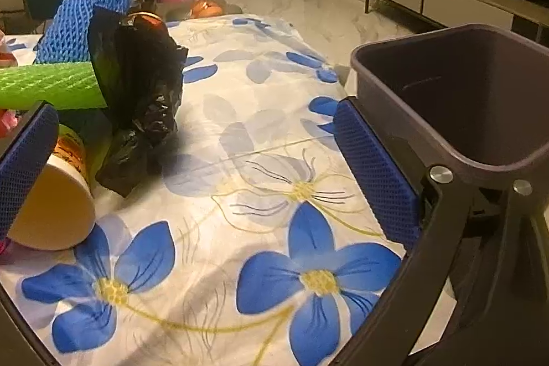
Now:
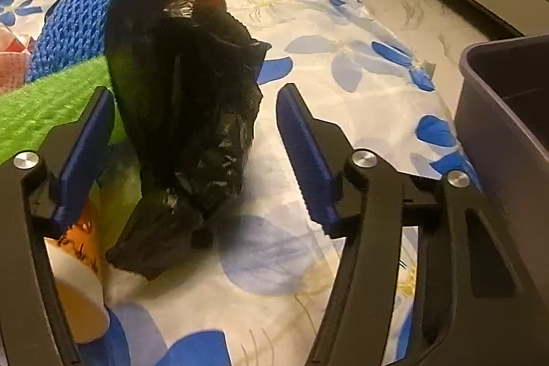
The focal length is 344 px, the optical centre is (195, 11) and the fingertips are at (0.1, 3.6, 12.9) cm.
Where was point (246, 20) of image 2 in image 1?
[185, 43]
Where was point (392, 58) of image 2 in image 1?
[303, 62]
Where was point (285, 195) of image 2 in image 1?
[205, 142]
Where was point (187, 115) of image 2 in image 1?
[136, 86]
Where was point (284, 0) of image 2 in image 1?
[218, 27]
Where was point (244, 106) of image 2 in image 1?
[172, 80]
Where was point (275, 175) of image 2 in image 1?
[199, 132]
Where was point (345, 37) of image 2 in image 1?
[263, 50]
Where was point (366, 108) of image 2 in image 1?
[269, 92]
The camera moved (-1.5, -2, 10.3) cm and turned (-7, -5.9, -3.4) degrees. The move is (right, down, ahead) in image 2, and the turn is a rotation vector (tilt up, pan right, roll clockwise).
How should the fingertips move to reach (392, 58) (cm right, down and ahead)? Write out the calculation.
Match in image 1: (303, 62)
Lens distortion: too large to triangulate
Depth ≈ 27.4 cm
Right of the camera ≈ 17.9 cm
Down from the camera ≈ 4.3 cm
Offset = (right, down, depth) − fingertips = (17.9, 4.3, 27.4) − (0.1, 3.6, 12.9) = (17.8, 0.7, 14.5) cm
Between the fingers? no
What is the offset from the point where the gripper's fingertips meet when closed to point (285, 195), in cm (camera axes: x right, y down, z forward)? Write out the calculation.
Match in image 1: (205, 142)
Lens distortion: too large to triangulate
Depth ≈ 14.0 cm
Right of the camera ≈ 4.2 cm
Down from the camera ≈ 8.6 cm
Offset = (right, down, depth) − fingertips = (4.2, 8.6, 14.0) − (0.1, 3.6, 12.9) = (4.1, 5.0, 1.1) cm
Between the fingers? no
